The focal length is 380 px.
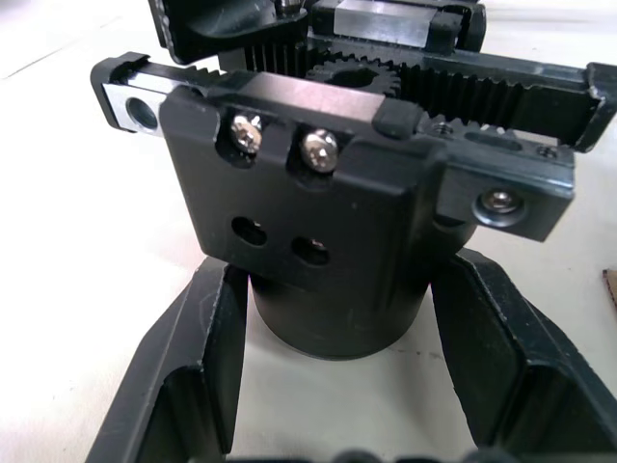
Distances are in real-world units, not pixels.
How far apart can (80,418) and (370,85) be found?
9.4 centimetres

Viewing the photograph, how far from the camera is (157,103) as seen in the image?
0.221 feet

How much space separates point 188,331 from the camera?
62mm

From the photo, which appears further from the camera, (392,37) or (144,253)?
(144,253)

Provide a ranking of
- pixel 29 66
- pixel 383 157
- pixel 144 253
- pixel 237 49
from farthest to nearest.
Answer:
pixel 29 66 → pixel 144 253 → pixel 237 49 → pixel 383 157

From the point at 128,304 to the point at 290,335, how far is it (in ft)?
0.161

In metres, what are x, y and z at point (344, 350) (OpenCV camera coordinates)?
(0.008, 0.027, 0.085)

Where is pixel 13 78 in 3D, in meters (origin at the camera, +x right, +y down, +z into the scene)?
(-0.163, -0.083, 0.206)

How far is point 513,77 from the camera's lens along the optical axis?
6.5 cm

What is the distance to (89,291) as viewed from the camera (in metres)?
0.108

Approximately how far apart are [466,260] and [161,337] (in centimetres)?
5.7

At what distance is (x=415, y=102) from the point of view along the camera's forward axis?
2.82 inches

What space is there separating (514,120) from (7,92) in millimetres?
239

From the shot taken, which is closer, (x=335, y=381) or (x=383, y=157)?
(x=383, y=157)

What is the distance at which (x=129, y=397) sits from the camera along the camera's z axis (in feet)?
0.180

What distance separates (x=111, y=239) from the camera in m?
0.122

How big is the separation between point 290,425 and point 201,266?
0.041 meters

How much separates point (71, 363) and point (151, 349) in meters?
0.050

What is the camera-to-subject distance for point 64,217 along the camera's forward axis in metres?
0.130

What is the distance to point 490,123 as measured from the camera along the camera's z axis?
7.1cm

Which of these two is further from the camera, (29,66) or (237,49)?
(29,66)

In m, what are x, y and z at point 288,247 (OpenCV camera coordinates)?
(-0.003, 0.003, 0.062)

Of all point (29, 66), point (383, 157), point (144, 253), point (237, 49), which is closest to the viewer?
point (383, 157)
